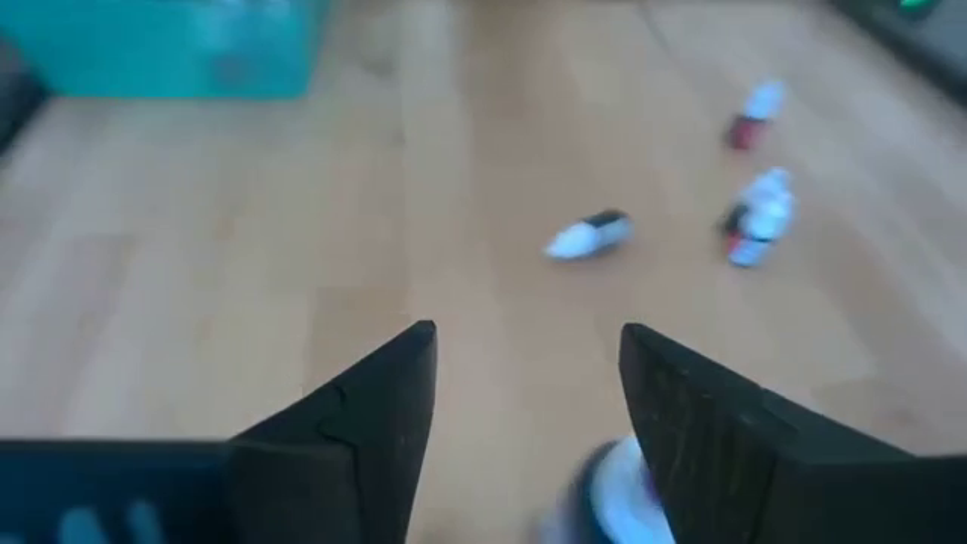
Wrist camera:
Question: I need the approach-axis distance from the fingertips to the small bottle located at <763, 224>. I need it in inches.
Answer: 6

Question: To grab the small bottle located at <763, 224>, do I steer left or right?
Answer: right

